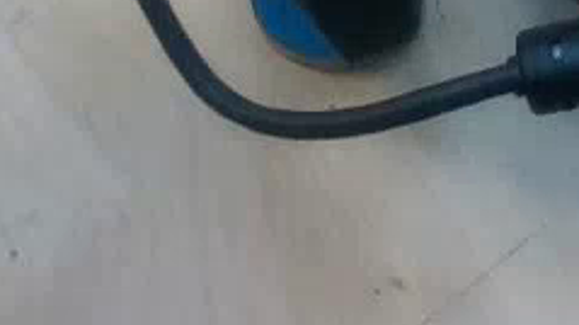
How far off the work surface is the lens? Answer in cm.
It's 33.6 cm up.
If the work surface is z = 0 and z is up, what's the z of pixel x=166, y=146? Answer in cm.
It's 0.0 cm up.
